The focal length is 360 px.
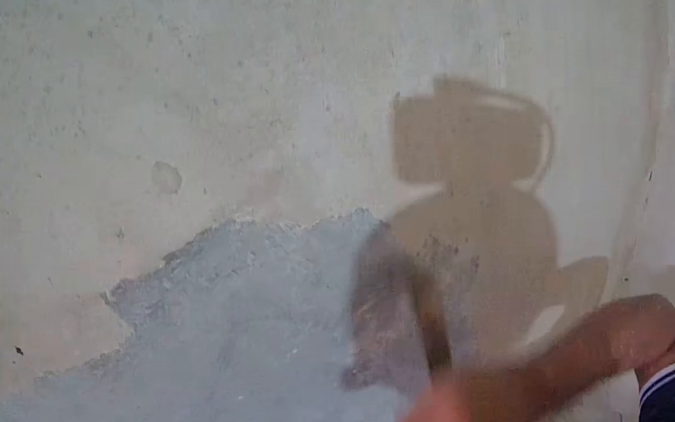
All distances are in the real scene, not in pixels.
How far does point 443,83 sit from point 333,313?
0.174m

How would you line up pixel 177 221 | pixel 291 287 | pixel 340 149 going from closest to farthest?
pixel 177 221, pixel 340 149, pixel 291 287

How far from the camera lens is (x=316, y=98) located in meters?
0.176

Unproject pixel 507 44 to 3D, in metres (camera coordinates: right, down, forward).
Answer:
(0.114, -0.115, 0.208)

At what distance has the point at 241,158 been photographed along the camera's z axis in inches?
6.87

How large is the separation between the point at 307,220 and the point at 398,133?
0.243 feet

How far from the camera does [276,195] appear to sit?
0.193 meters

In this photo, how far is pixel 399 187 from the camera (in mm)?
226

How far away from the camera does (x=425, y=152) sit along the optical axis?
0.221m

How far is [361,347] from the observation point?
0.286 meters

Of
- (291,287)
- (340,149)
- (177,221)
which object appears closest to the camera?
(177,221)

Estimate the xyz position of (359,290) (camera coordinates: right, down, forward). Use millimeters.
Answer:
(15, 57, 253)

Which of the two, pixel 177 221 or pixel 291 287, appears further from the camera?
pixel 291 287

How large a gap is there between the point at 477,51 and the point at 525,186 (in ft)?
0.459

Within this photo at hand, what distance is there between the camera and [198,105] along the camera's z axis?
0.504 ft

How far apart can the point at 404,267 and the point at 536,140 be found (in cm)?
15.5

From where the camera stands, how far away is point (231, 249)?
196 mm

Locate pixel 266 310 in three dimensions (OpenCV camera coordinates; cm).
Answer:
(-4.7, 6.5, 22.6)

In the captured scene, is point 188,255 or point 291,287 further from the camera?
point 291,287

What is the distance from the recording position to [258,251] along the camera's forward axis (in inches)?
8.04

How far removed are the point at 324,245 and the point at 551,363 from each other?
0.204 m

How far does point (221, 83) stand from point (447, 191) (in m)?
0.167
